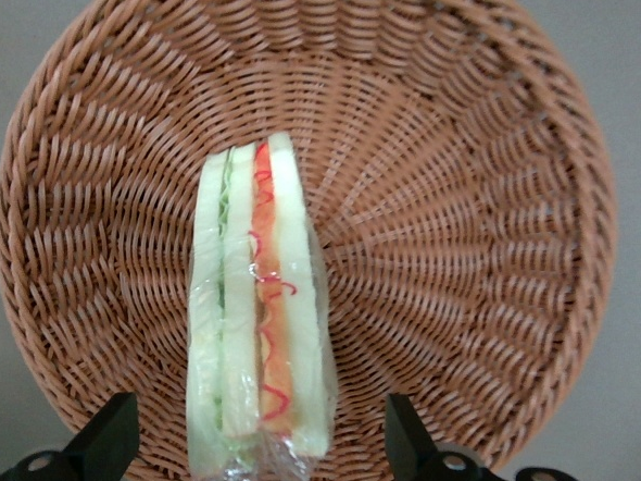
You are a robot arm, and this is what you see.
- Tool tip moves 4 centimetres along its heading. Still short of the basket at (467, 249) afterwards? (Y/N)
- Y
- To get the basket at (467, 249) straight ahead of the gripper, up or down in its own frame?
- up
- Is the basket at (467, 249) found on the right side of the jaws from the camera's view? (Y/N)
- Y
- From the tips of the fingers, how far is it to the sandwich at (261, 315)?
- 1.3 inches
